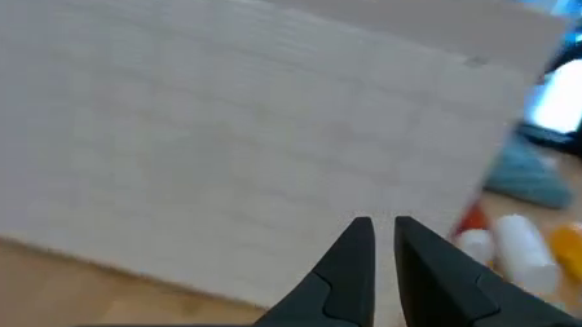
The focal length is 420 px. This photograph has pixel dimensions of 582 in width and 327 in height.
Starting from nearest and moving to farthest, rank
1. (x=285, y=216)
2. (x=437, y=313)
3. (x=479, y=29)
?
(x=437, y=313)
(x=479, y=29)
(x=285, y=216)

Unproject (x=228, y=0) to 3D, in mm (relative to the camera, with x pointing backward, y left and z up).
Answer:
(-178, 26, 68)

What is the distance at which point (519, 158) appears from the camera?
0.506 metres

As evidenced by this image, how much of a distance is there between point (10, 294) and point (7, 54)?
0.145 m

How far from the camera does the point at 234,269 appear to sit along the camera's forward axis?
26.3 cm

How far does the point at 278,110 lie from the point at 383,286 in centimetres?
12.8

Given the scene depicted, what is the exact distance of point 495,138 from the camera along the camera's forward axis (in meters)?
0.191

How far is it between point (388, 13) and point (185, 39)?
0.294 ft

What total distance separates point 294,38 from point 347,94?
0.114ft

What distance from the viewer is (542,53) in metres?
0.168

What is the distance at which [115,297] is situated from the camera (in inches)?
10.89

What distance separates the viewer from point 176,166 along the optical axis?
0.746 feet

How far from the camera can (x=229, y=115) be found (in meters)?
0.206

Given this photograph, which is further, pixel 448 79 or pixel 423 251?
pixel 448 79

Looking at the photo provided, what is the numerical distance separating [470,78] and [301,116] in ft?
0.259

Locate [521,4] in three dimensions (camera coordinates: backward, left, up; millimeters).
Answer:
(-159, -94, 65)

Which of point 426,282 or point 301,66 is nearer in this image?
point 426,282

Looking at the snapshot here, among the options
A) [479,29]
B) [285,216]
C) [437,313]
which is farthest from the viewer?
[285,216]

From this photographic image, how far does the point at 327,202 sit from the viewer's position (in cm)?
22.4

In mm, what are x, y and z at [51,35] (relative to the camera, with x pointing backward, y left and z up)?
(-201, 108, 58)

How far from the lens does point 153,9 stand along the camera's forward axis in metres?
0.186

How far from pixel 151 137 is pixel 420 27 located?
14.1 centimetres

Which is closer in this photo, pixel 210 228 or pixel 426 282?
pixel 426 282
